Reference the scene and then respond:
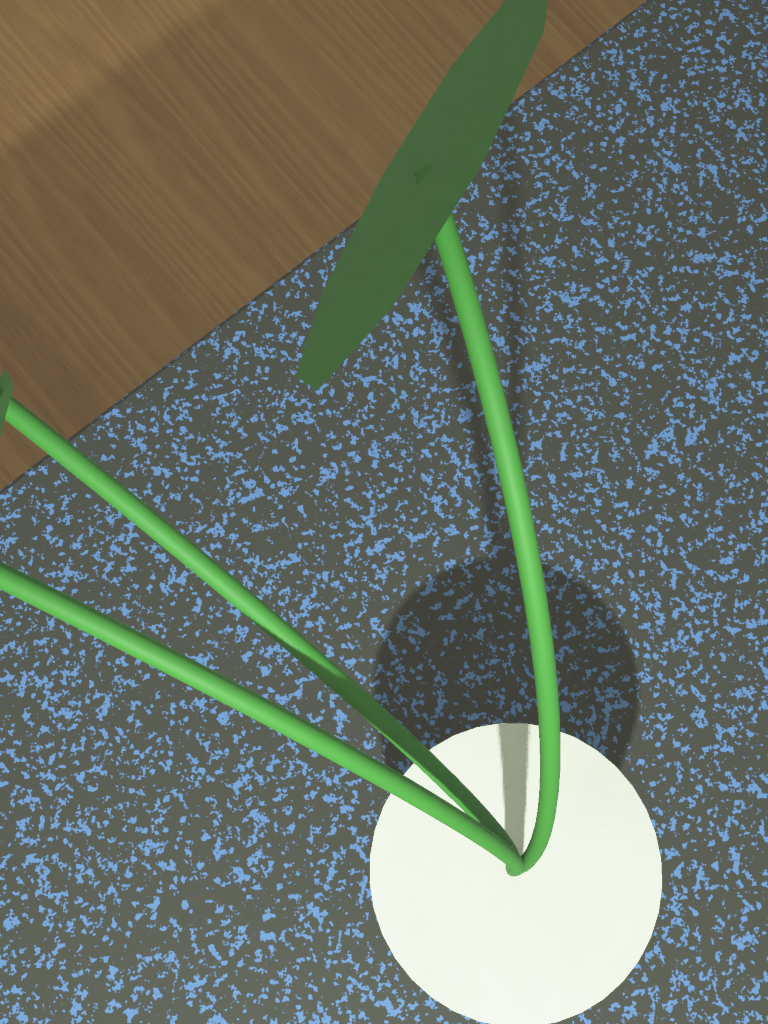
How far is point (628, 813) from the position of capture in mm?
368

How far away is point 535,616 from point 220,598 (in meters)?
0.251

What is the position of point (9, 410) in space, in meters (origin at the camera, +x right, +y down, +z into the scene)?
(-0.063, -0.017, 0.220)

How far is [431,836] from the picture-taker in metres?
0.365

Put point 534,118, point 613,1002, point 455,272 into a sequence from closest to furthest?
point 455,272
point 613,1002
point 534,118

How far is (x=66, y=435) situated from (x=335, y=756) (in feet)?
3.019

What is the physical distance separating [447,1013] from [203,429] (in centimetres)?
21.7

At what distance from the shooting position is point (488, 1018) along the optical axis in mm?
354

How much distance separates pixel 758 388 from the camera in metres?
0.479

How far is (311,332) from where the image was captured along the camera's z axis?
0.214 metres

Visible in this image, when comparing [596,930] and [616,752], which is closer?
[596,930]

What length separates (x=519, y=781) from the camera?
0.370 meters

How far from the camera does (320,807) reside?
1.440 ft

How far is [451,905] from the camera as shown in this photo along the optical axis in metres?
0.361

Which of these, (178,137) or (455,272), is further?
(178,137)

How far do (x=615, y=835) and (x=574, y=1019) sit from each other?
0.094 m

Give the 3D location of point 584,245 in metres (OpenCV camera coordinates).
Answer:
(0.076, -0.101, 0.492)

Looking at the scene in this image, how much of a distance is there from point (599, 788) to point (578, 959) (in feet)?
0.153

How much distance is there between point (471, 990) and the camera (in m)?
0.356

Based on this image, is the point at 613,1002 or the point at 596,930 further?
the point at 613,1002

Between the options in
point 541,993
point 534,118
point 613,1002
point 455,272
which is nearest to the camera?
point 455,272

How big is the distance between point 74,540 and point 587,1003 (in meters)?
0.232

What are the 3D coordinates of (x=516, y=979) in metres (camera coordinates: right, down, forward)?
(0.036, 0.128, 0.356)
